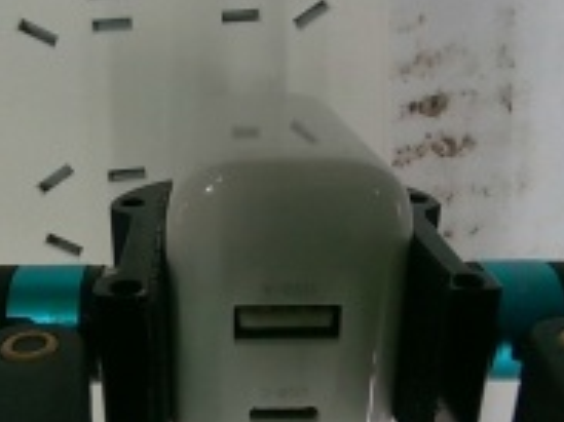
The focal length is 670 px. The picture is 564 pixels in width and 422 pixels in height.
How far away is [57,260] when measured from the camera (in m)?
0.132

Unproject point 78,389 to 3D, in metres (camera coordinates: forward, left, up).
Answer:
(0.065, 0.021, -0.018)

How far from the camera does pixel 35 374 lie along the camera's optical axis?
0.219 feet

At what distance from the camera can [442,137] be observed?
0.176m

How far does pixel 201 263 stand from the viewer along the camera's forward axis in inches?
3.41

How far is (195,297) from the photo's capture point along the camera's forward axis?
8.8 centimetres

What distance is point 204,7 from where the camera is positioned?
0.426 ft

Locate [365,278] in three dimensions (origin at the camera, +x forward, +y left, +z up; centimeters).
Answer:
(9.0, -1.1, -0.9)

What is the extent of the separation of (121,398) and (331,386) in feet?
0.097

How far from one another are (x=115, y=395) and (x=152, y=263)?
1.8 cm

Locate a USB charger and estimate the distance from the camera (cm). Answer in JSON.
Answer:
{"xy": [288, 334], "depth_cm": 9.1}

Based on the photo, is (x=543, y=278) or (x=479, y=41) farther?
(x=479, y=41)

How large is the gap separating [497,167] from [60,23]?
0.116m

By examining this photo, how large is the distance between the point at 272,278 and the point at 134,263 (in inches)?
0.72

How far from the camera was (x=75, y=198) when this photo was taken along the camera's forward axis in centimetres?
13.1

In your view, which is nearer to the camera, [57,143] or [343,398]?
[343,398]

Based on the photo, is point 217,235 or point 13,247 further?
point 13,247

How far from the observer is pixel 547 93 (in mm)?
180
